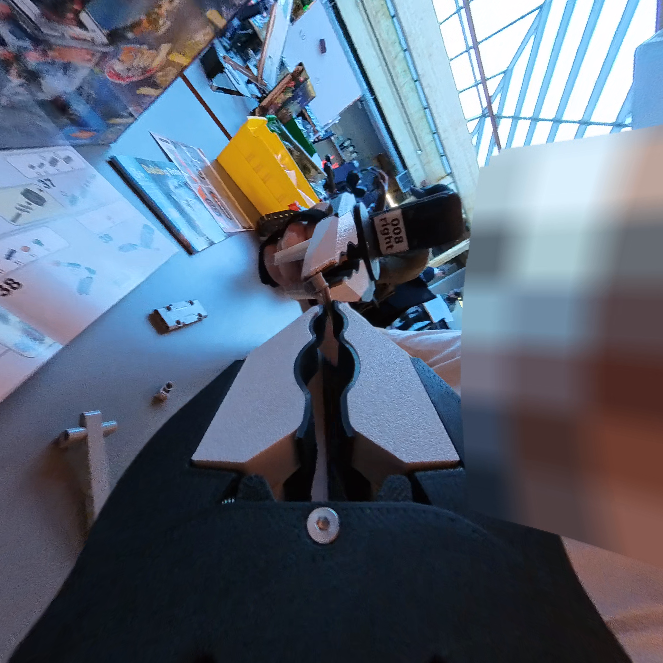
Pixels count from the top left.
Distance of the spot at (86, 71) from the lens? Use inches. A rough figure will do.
About 8 inches from the camera.
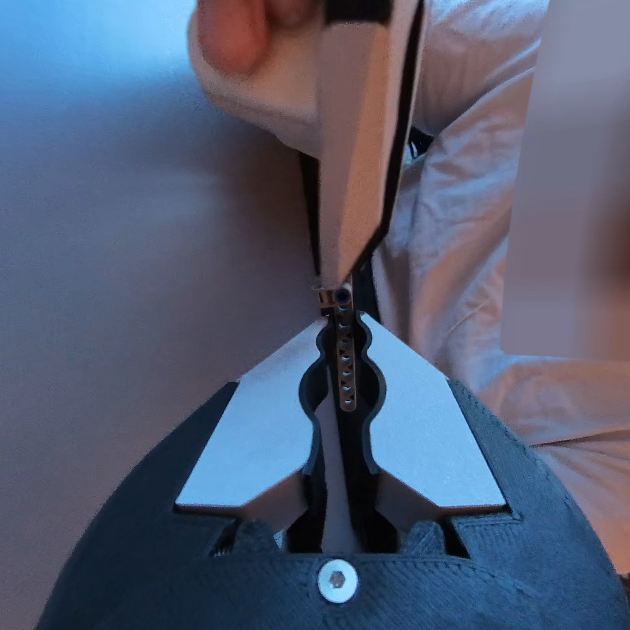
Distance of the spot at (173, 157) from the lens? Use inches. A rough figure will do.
About 10 inches from the camera.
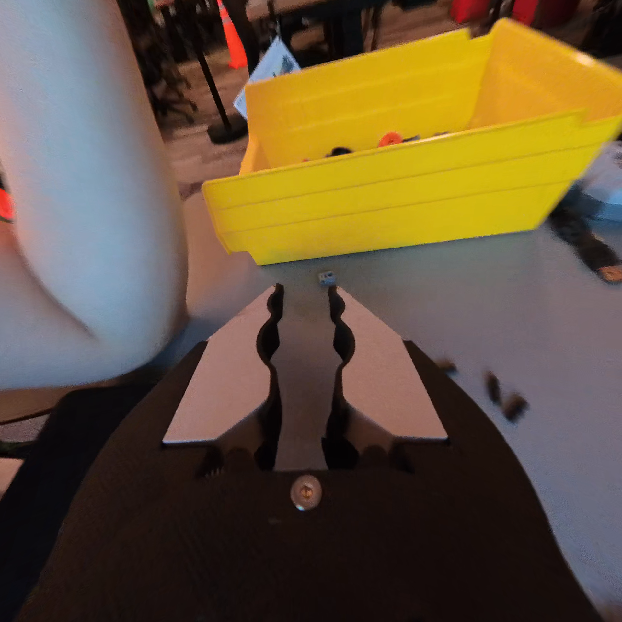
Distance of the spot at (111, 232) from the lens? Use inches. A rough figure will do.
About 6 inches from the camera.
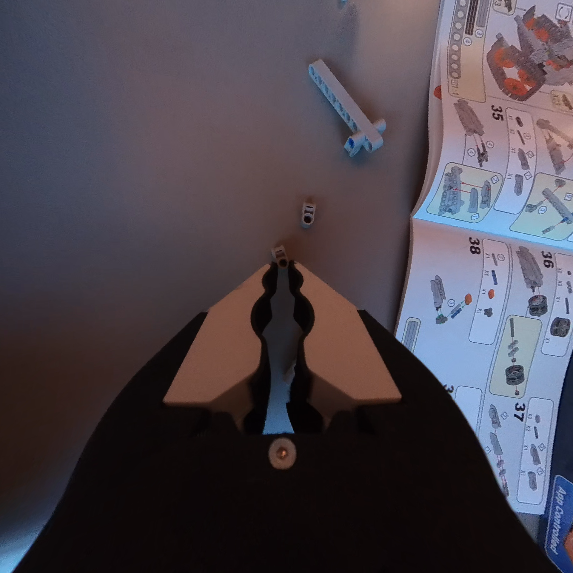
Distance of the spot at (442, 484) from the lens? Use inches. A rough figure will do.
About 2 inches from the camera.
